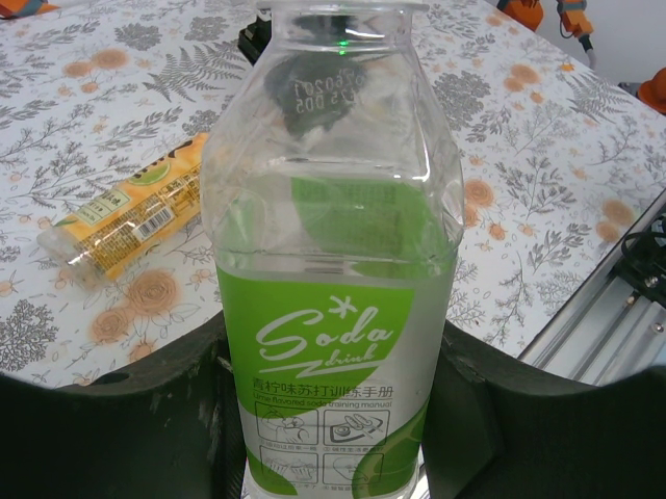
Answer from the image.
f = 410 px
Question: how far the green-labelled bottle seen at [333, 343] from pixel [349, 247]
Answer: 2.1 cm

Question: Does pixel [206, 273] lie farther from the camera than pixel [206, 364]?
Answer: yep

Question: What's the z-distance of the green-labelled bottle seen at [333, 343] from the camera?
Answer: 8.6 cm

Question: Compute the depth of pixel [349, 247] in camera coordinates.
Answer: 8.0 cm

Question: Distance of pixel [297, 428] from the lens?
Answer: 9.6 cm

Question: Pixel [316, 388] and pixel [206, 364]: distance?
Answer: 2.5 cm

